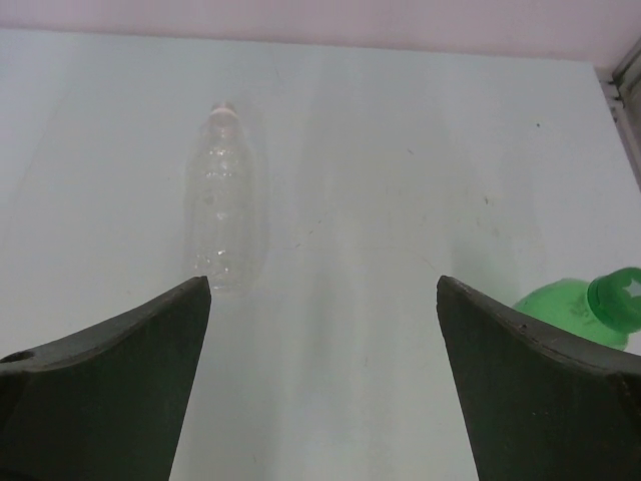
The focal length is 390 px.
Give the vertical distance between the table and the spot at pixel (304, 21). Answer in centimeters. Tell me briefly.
Its height is 3.0 cm.
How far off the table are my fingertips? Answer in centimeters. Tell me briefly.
I'd estimate 20.2 cm.
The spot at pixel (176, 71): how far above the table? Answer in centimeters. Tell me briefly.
Its height is 0.0 cm.
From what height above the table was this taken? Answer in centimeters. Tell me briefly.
It's 34.2 cm up.
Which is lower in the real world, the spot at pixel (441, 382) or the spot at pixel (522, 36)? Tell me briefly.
It's the spot at pixel (441, 382).
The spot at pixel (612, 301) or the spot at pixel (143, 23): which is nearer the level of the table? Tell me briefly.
It's the spot at pixel (143, 23).
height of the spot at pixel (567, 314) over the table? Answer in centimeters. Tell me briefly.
It's 11.5 cm up.
